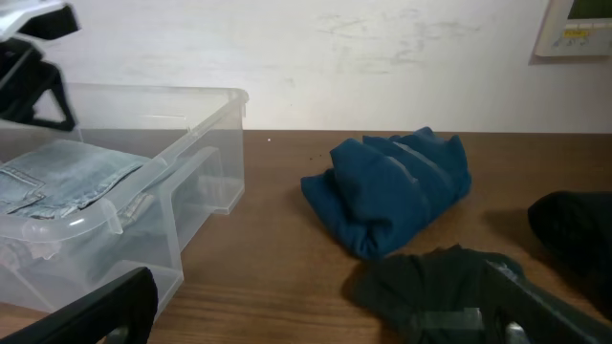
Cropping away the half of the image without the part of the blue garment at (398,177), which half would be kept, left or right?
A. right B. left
A
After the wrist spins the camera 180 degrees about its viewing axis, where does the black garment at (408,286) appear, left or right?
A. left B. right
A
